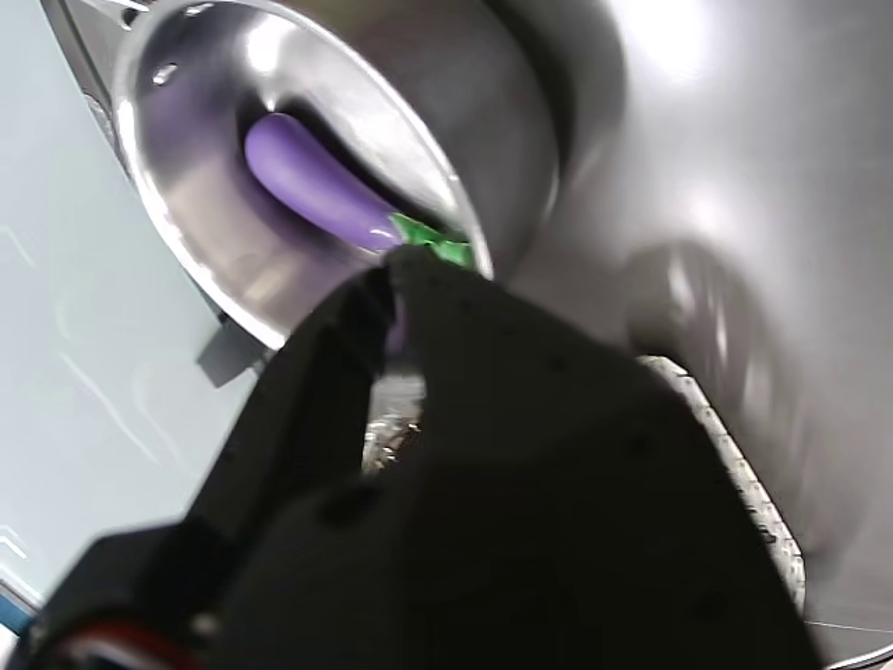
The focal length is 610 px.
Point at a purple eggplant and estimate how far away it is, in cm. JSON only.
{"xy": [296, 168], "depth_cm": 31.9}
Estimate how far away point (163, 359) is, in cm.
52.5
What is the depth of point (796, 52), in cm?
16.9
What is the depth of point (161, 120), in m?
0.28
